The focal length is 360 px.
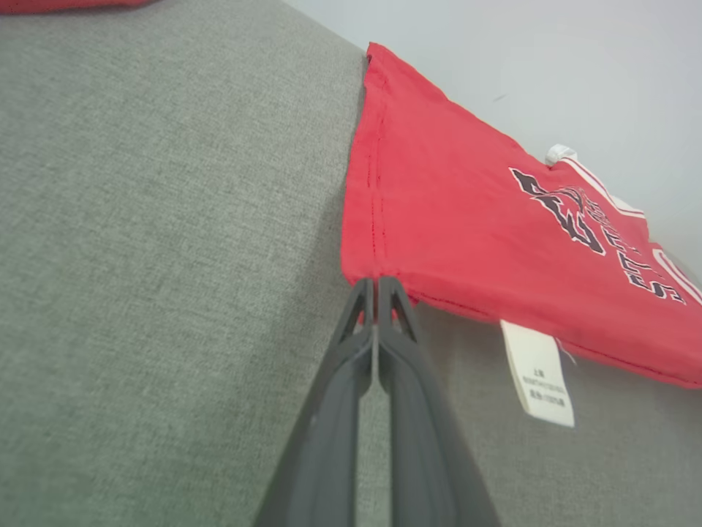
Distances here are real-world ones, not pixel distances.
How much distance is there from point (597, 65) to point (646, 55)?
0.068m

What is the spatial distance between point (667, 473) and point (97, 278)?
1.088 ft

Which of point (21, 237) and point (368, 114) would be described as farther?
point (368, 114)

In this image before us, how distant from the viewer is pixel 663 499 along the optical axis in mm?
192

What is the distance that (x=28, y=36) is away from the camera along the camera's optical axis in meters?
0.165

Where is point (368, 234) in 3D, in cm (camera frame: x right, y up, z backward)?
(0.9, 1.4, -17.1)

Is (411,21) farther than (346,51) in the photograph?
Yes

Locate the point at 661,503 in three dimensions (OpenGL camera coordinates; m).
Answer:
(0.188, -0.146, -0.189)

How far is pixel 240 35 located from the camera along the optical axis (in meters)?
0.248

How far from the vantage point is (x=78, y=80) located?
0.163 meters

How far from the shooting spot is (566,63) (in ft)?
1.659

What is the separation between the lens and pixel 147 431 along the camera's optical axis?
111 mm

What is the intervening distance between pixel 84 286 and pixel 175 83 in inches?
4.77

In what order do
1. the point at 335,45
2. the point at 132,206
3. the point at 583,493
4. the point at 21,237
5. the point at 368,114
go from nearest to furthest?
the point at 21,237 < the point at 132,206 < the point at 583,493 < the point at 368,114 < the point at 335,45

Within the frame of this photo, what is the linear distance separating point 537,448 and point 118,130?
247mm

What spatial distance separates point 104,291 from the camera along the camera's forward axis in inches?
4.88

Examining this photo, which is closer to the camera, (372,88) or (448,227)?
(448,227)

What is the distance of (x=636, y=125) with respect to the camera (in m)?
0.553

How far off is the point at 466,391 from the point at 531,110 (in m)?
0.553

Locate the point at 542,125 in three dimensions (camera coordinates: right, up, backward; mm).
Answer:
(318, 229, -575)

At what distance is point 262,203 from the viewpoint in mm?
171

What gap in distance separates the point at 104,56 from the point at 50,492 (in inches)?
7.40

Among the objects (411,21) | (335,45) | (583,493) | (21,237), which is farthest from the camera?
(411,21)
